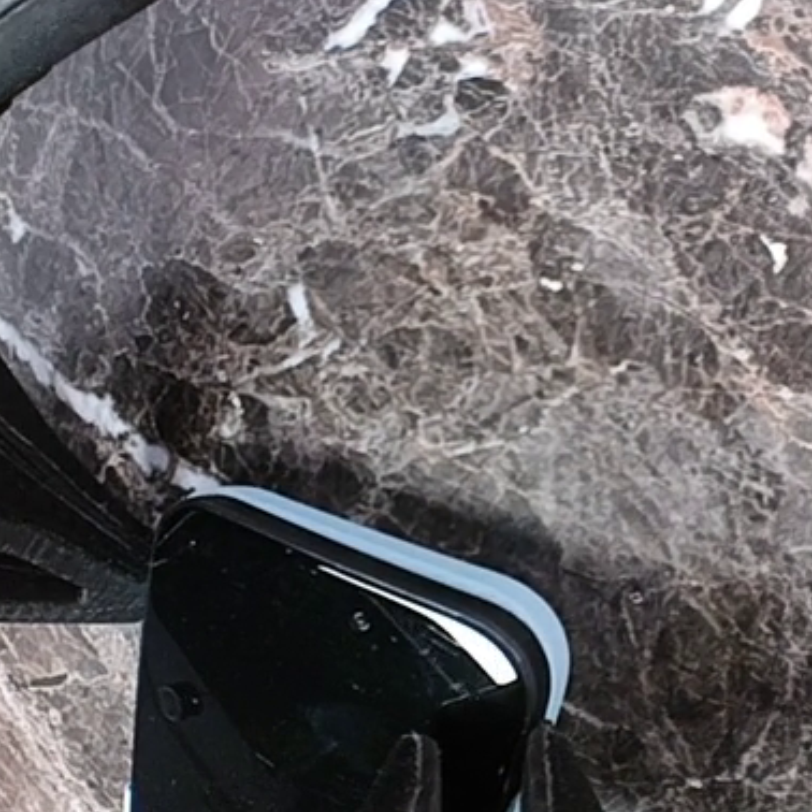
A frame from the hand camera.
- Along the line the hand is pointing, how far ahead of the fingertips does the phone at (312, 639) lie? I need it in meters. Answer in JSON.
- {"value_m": 0.016}
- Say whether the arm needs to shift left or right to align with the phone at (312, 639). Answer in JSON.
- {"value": "left"}
